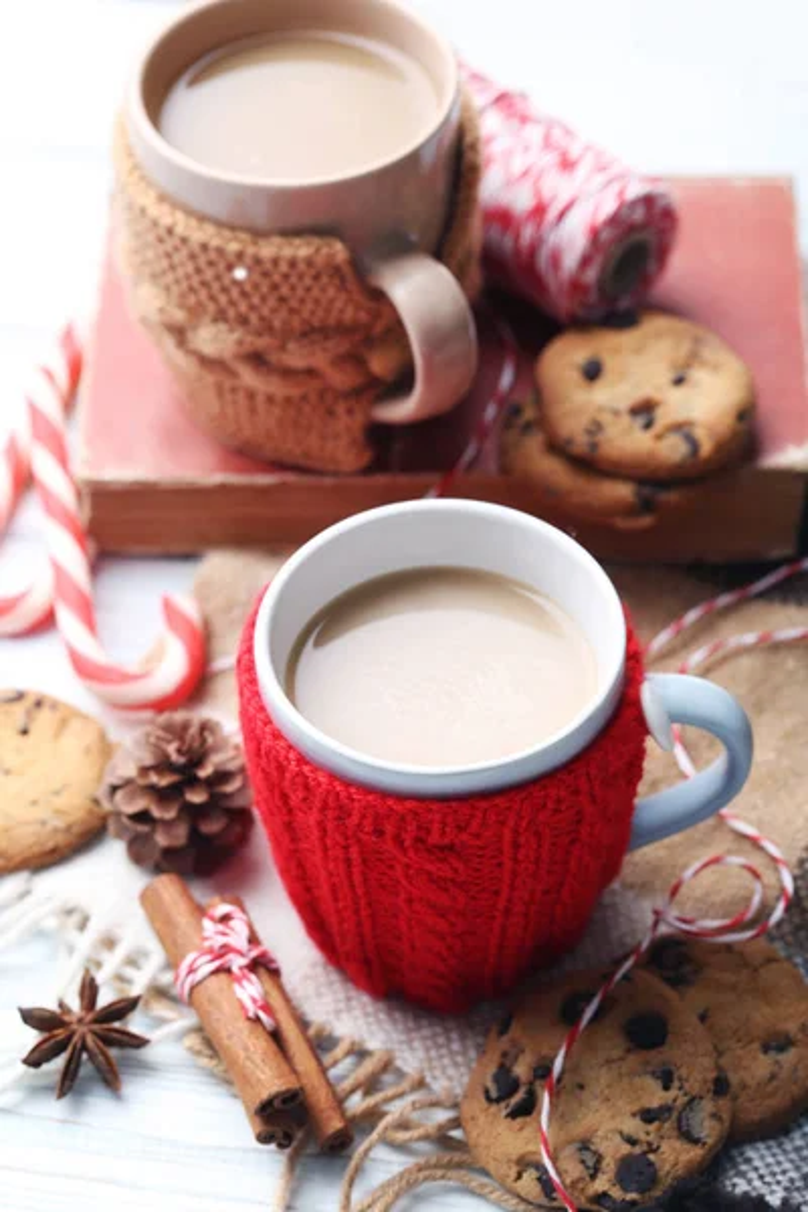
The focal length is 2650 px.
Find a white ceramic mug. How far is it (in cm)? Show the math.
Location: (526, 566)
Edge pixels: (283, 566), (748, 760)
Apparent span = √((748 - 283)² + (760 - 566)²) = 504 px
Actual span ≈ 11.5 cm
Distance = focal length × actual span / apparent span = 2650 × 11.5 / 504 = 60.5 cm
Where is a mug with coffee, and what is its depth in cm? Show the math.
Location: (457, 744)
Edge pixels: (421, 501), (497, 990)
Apparent span = √((497 - 421)² + (990 - 501)²) = 495 px
Actual span ≈ 11.3 cm
Distance = focal length × actual span / apparent span = 2650 × 11.3 / 495 = 60.5 cm
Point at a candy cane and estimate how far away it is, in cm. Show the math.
Location: (77, 566)
Edge pixels: (37, 368), (150, 708)
Apparent span = √((150 - 37)² + (708 - 368)²) = 358 px
Actual span ≈ 9.7 cm
Distance = focal length × actual span / apparent span = 2650 × 9.7 / 358 = 71.8 cm
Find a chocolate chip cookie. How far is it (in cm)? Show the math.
Location: (600, 1095)
Edge pixels: (461, 1118), (718, 1077)
Apparent span = √((718 - 461)² + (1118 - 1077)²) = 260 px
Actual span ≈ 6.0 cm
Distance = focal length × actual span / apparent span = 2650 × 6.0 / 260 = 61.2 cm
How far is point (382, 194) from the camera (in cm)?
66.4
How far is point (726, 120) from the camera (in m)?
0.855
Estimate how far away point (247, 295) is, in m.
0.667
